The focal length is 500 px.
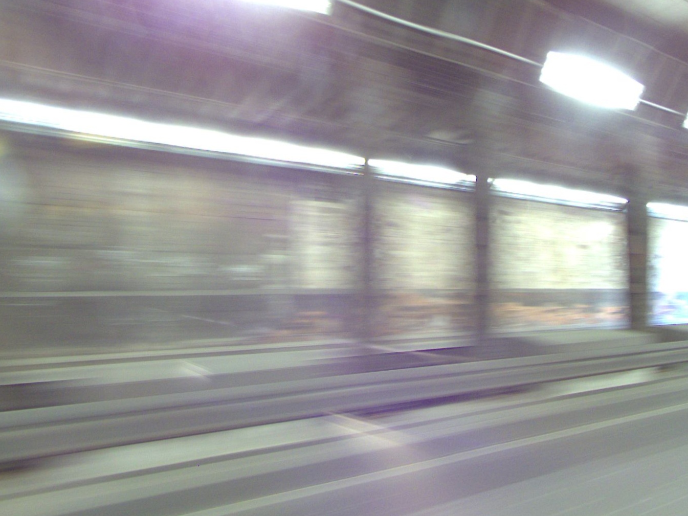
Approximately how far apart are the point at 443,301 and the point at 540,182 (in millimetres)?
4990

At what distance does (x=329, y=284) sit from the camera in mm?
12219

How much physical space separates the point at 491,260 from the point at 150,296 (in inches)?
265

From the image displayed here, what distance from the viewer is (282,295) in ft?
37.2

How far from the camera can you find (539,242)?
1650cm

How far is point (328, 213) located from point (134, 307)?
493cm

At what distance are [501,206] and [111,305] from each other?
284 inches

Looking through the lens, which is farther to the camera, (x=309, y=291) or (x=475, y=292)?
(x=309, y=291)

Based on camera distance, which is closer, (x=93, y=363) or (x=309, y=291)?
(x=93, y=363)

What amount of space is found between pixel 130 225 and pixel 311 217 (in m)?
4.07

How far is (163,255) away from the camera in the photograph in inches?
395

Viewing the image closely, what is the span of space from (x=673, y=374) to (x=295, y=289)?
7.27 m

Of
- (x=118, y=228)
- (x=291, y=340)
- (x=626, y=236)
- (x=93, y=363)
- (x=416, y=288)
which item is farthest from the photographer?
(x=416, y=288)

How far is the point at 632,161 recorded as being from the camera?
794 cm

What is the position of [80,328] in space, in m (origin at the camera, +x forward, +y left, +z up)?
(9.13, 4.89, -1.25)

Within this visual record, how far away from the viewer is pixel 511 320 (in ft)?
50.9

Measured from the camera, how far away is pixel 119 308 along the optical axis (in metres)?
9.48

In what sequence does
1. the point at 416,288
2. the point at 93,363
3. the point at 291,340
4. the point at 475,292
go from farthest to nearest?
the point at 416,288
the point at 291,340
the point at 93,363
the point at 475,292

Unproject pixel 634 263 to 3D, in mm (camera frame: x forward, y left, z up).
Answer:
(7935, -4467, -89)

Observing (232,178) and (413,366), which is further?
(232,178)

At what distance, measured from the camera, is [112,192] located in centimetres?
956

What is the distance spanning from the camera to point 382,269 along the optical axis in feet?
17.1

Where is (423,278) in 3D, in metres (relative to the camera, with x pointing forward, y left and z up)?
(13.81, -2.16, -0.56)
